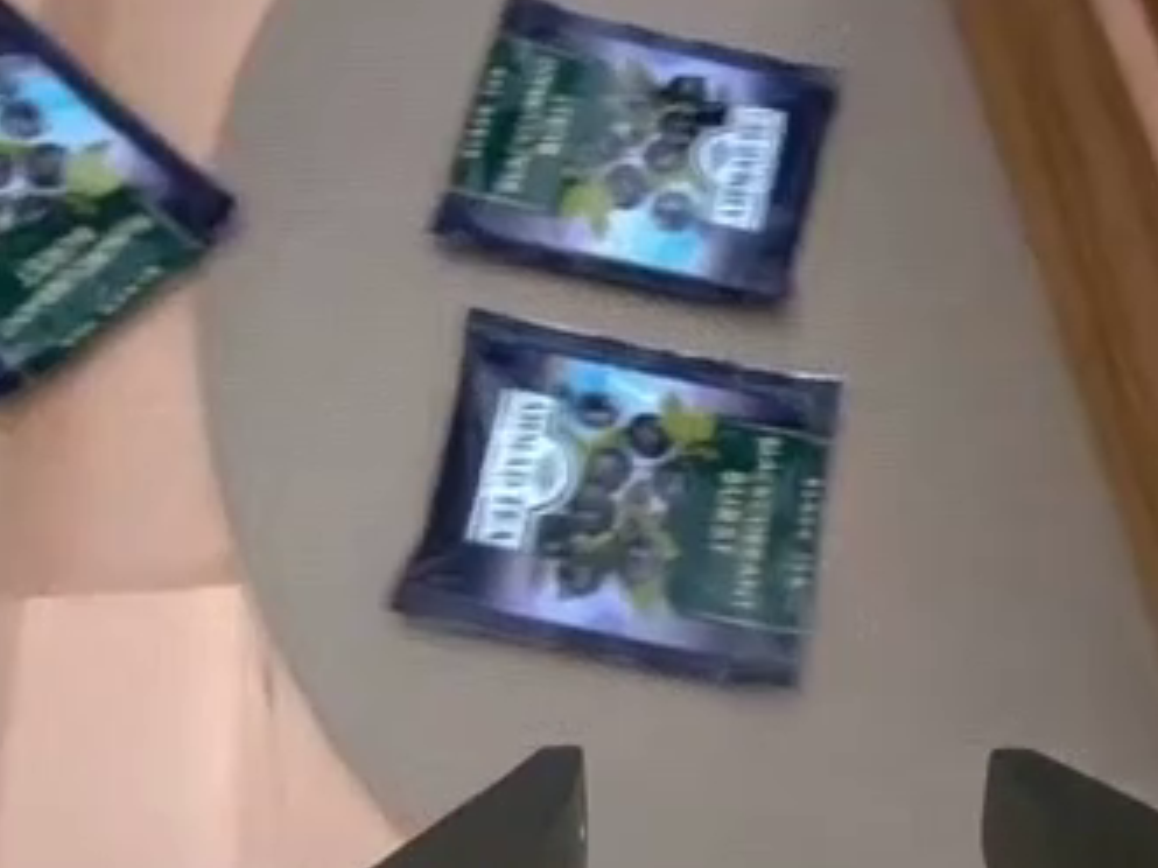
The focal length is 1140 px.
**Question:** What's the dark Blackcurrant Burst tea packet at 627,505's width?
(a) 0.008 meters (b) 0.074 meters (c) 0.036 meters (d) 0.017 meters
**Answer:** (b)

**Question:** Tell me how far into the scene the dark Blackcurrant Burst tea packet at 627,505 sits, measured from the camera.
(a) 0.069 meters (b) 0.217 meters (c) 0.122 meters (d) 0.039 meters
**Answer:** (b)

